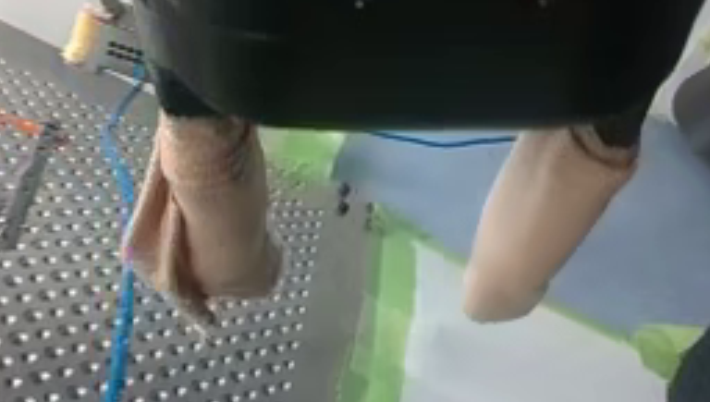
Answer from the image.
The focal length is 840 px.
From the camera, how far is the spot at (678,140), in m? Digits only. 1.253
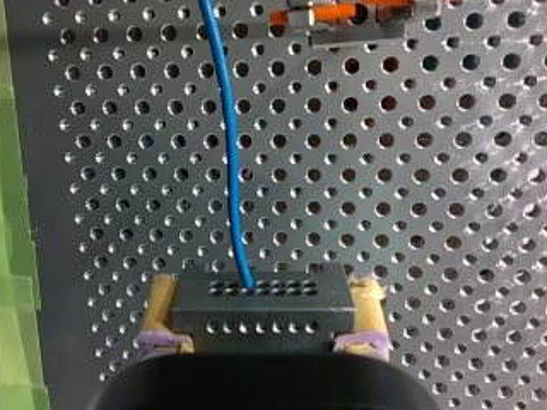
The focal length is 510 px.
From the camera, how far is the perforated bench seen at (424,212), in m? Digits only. 0.299
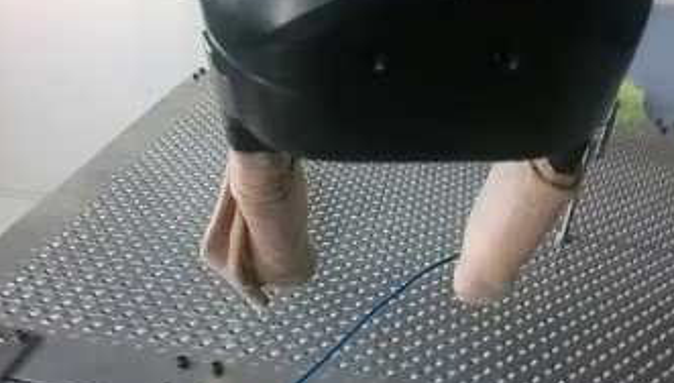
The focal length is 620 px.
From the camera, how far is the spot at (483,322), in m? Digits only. 0.543
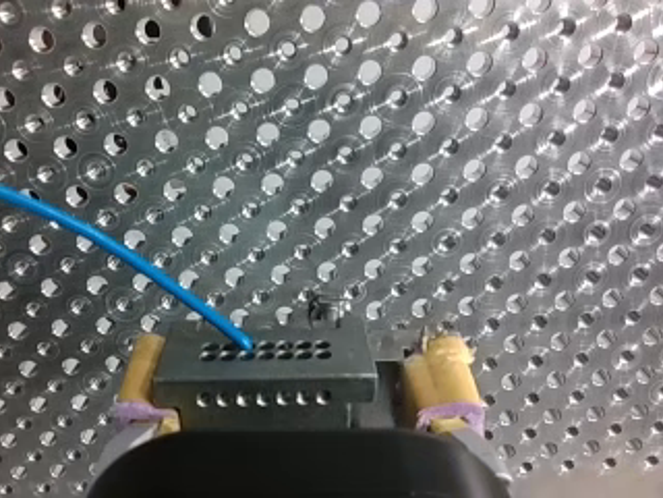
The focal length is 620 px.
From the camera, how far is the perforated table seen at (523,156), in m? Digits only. 0.253
